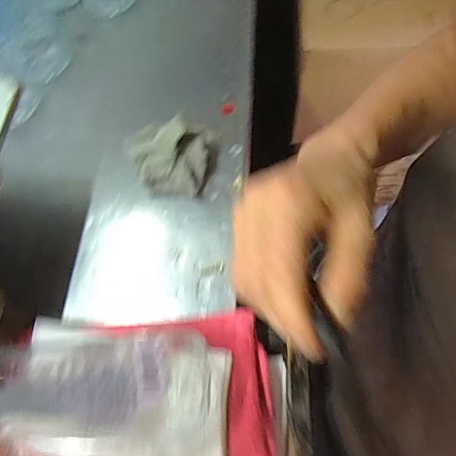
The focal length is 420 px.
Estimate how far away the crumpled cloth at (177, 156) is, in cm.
42.4
